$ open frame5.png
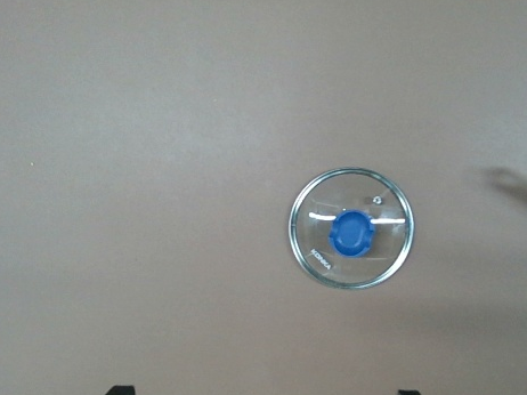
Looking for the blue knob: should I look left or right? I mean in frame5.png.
right
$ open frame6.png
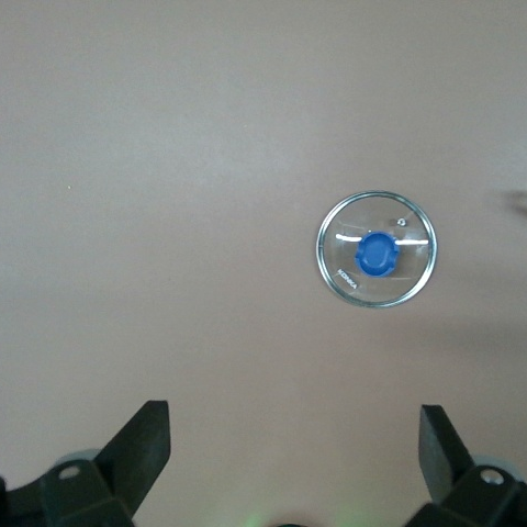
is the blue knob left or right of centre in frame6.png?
right
